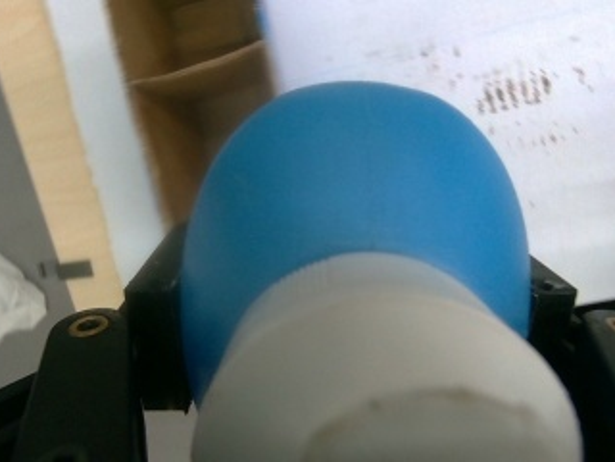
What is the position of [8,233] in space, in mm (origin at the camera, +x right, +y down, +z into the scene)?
(-906, 9, 1215)

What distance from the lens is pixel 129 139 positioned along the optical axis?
17.67 inches

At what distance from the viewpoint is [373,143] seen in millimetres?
87

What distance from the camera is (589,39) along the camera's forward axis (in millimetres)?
416

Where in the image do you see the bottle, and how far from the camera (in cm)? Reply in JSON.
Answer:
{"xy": [352, 222], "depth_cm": 8.2}

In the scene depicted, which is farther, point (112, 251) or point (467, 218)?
point (112, 251)

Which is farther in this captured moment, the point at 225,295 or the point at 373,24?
the point at 373,24

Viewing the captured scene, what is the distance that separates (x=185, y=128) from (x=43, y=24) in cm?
22.3

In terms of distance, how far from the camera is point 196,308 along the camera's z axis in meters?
0.089

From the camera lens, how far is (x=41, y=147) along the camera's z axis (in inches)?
18.26

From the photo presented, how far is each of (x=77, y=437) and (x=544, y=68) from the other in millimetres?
490

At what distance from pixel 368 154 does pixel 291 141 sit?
0.016 meters

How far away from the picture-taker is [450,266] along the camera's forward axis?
0.272 feet

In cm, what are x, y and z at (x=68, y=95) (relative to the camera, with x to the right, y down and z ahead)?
(-26.5, -15.0, 44.8)

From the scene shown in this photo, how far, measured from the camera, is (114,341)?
79mm

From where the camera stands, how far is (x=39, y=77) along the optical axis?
0.447 m

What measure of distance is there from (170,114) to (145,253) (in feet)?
0.641

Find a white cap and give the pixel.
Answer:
(391, 370)

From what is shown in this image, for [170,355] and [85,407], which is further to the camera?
[170,355]
